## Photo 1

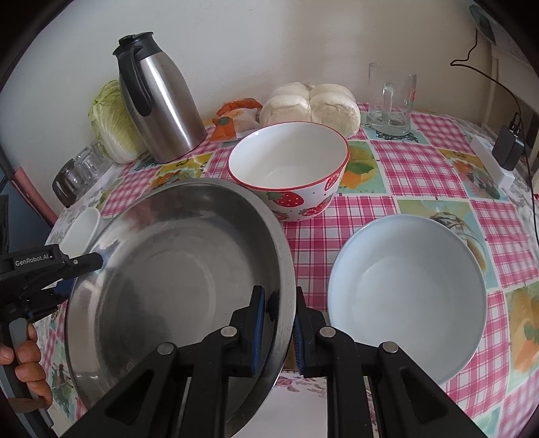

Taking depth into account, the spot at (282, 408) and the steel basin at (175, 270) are 5.7 in apart.
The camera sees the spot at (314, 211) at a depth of 7.2 in.
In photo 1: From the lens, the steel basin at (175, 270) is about 6.8 in away.
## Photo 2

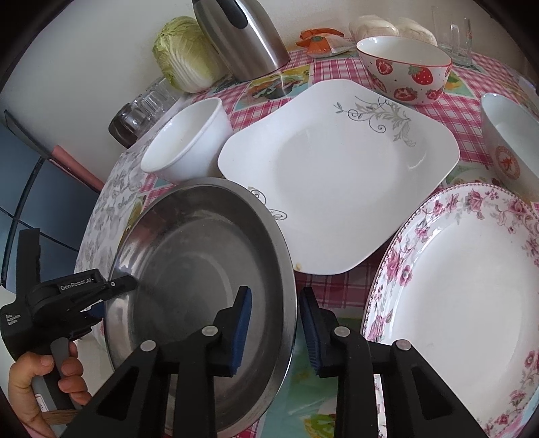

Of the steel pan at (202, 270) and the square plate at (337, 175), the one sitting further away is the steel pan.
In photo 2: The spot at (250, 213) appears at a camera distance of 5.8 in.
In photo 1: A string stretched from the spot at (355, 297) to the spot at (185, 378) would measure 4.4 in.
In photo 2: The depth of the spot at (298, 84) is 9.4 in.
